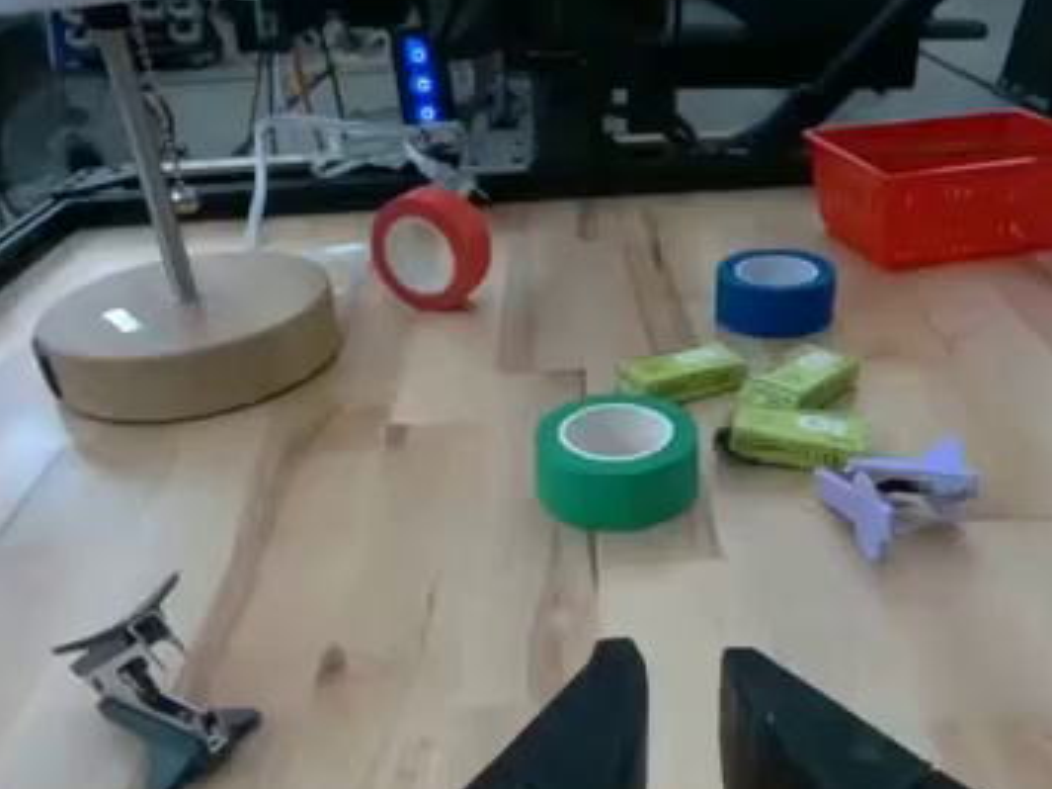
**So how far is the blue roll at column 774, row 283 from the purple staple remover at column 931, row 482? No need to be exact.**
roughly 202 mm

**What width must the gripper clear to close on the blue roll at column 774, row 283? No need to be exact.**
roughly 63 mm

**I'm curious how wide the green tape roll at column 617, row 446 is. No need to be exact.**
roughly 66 mm

